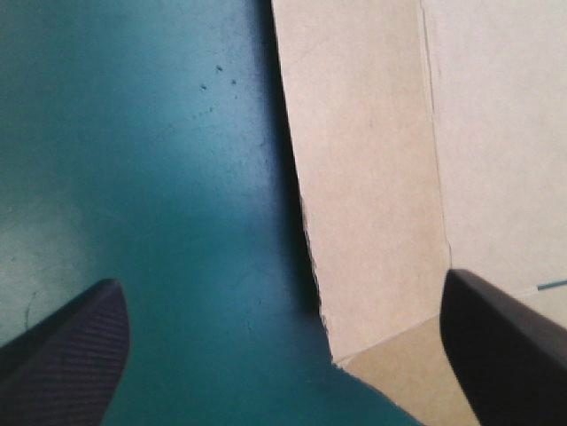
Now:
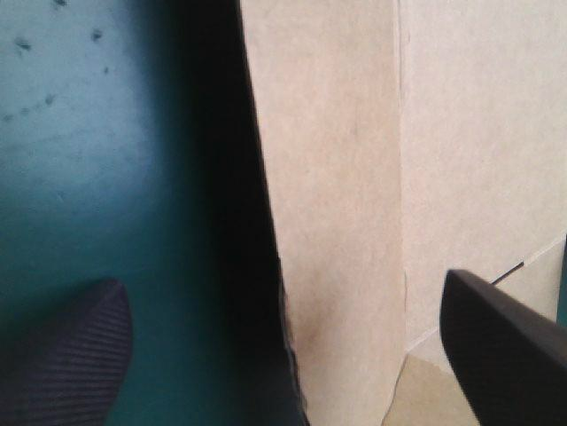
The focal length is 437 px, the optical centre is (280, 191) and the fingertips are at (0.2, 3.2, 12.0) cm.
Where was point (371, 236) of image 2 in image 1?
[389, 194]
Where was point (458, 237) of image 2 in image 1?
[513, 227]
